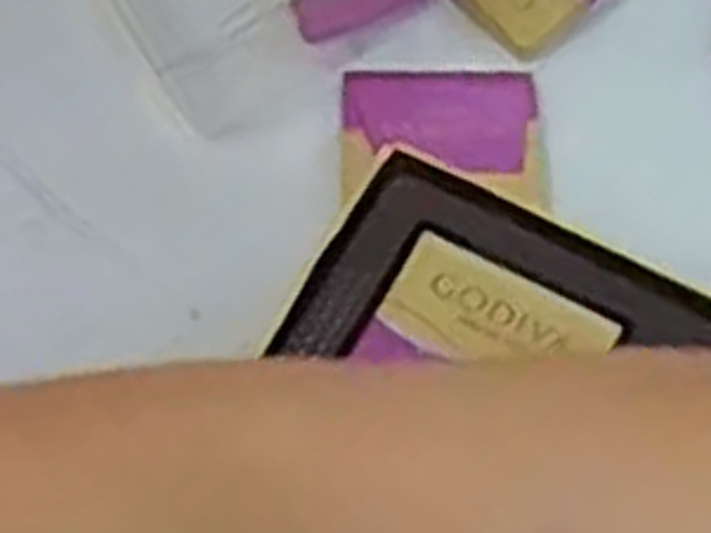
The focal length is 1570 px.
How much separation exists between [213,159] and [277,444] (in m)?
0.157

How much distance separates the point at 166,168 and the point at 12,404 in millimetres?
134

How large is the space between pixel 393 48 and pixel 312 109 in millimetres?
22

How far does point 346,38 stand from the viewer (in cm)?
32.3

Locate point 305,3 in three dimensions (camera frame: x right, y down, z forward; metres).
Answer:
(-0.010, -0.054, 0.324)

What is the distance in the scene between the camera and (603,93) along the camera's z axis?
0.320 m

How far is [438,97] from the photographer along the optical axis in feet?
1.044

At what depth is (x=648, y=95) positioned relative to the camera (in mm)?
321

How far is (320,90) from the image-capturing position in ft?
1.042

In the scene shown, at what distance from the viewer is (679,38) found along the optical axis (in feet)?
1.078

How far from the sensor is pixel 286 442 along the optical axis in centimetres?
16.3

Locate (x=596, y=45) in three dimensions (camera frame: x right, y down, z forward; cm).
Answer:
(5.0, -4.6, 32.5)

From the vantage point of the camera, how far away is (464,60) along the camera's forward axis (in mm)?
321

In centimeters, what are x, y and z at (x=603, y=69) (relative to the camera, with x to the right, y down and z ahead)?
(5.1, -4.1, 32.2)

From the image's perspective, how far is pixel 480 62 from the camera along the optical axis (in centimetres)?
32.2
